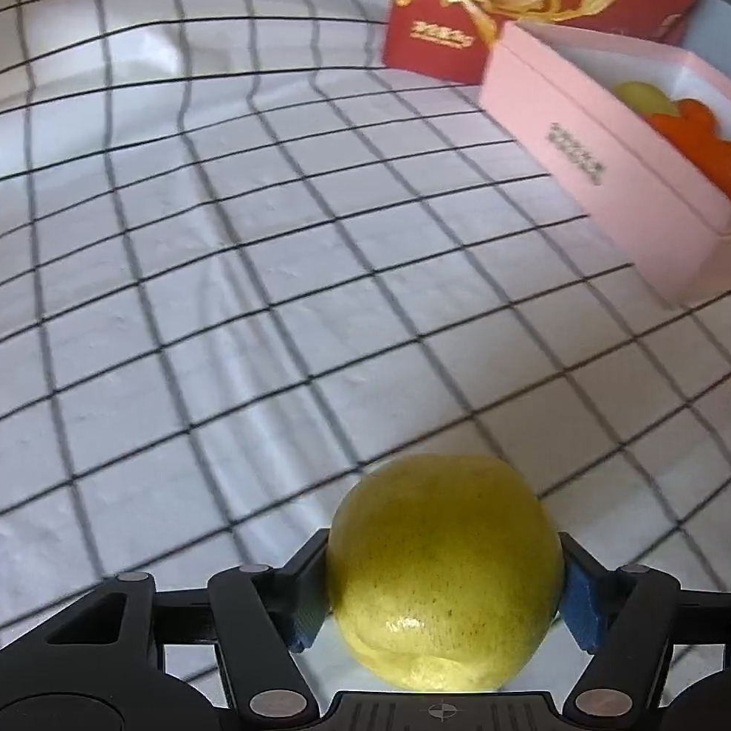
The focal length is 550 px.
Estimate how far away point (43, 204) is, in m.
0.218
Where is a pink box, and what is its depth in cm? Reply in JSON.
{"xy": [695, 244], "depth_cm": 23.0}
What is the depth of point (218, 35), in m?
0.248
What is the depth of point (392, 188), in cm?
26.4
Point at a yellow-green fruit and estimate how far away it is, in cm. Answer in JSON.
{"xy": [444, 554], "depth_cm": 10.5}
